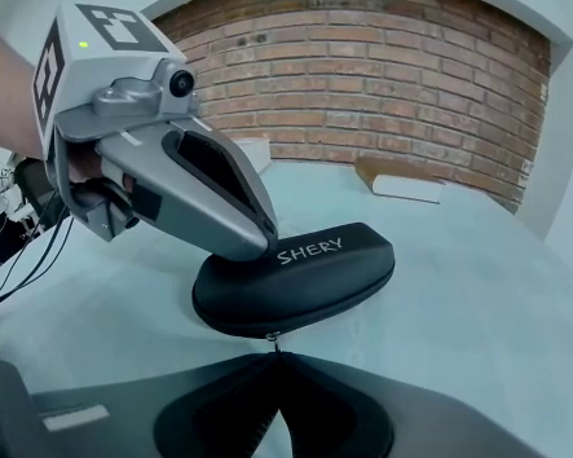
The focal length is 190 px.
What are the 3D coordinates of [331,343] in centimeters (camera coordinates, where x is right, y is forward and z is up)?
(3.4, 12.6, -8.4)

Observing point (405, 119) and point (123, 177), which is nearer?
point (123, 177)

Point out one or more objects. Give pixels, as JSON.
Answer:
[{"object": "brick wall", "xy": [387, 76]}, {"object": "black oval hard-shell glasses case", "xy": [309, 278]}]

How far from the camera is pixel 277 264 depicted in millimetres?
116

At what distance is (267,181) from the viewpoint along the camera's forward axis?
1.560 feet

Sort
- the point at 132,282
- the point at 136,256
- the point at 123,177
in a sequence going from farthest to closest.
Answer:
the point at 136,256, the point at 132,282, the point at 123,177

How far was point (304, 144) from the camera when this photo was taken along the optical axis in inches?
27.61

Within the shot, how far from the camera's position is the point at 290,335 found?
0.133m

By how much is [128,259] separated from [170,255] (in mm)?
66

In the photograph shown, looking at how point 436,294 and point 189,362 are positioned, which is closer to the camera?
point 189,362

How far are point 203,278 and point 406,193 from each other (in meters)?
0.420

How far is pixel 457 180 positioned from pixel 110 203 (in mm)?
920

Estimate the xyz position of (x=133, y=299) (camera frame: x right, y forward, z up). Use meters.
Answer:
(-0.158, 0.161, -0.067)

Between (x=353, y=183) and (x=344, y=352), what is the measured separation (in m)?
0.422

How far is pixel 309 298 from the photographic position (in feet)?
0.382

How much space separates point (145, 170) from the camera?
79 millimetres

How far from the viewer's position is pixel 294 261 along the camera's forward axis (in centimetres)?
11.9

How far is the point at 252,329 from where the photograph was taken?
109mm
